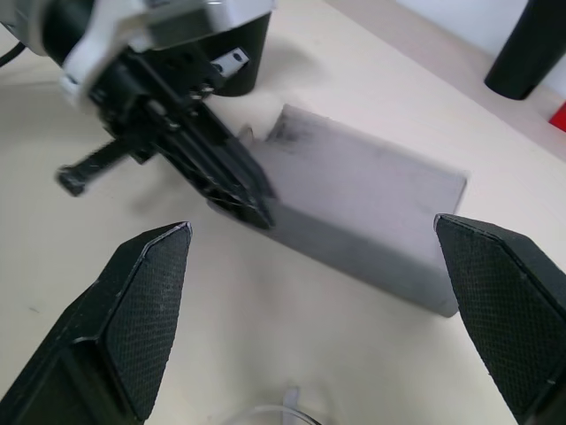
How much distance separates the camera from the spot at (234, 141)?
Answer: approximately 18.0 centimetres
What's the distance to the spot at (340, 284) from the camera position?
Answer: approximately 20.5 centimetres
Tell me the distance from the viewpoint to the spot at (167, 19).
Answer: approximately 12.3 centimetres
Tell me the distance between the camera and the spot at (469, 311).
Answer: approximately 8.4 centimetres
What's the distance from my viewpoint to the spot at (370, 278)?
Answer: approximately 21.0 centimetres
